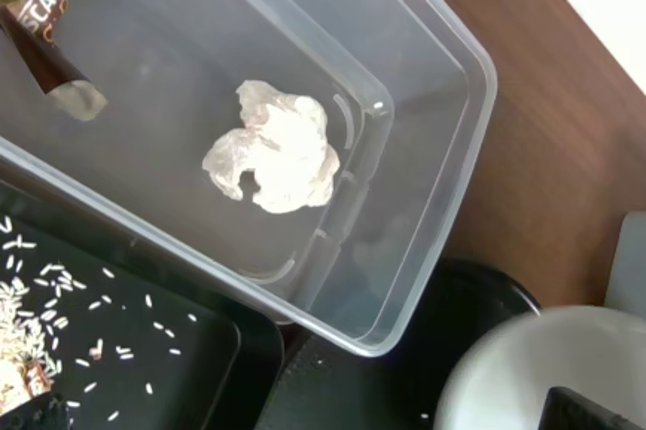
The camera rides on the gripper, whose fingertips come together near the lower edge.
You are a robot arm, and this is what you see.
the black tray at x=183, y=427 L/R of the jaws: left
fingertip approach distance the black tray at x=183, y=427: 138 millimetres
